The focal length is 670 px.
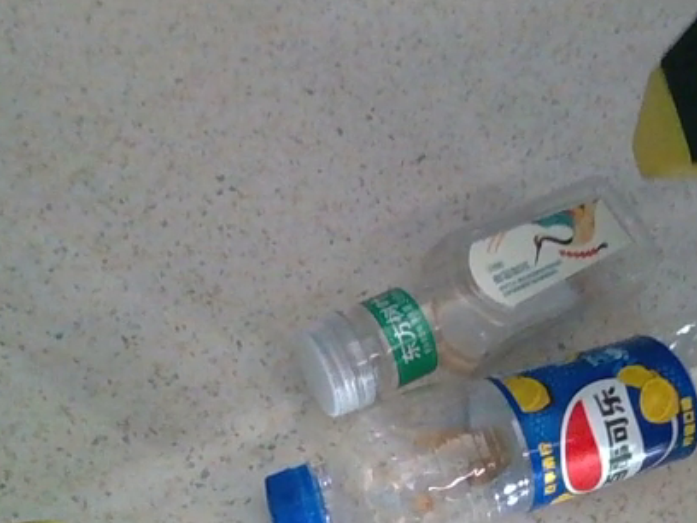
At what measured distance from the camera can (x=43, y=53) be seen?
1.237 feet

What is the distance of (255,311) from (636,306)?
0.196m

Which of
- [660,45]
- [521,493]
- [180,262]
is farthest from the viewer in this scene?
[660,45]

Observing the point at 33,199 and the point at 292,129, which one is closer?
the point at 33,199

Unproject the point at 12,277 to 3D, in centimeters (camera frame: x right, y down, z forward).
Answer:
(-15.0, 0.8, 30.8)

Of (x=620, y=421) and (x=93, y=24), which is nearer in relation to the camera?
(x=620, y=421)

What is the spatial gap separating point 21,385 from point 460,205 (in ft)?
0.743

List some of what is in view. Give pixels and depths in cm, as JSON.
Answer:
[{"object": "blue-label bottle", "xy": [600, 429], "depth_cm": 24.2}, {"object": "white-label bottle", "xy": [506, 276], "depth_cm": 27.0}]

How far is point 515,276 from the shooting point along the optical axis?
27.0 centimetres

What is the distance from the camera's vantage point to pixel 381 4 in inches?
17.01

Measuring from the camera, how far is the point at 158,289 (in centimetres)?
31.3

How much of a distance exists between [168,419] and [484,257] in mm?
150

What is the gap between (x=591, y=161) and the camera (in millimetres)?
386

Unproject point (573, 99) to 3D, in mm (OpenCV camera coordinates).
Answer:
(139, -99, 410)

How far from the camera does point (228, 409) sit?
288 millimetres

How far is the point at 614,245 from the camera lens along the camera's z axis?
0.933 feet

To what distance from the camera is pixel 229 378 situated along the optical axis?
29.5 centimetres

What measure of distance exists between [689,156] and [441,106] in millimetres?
209
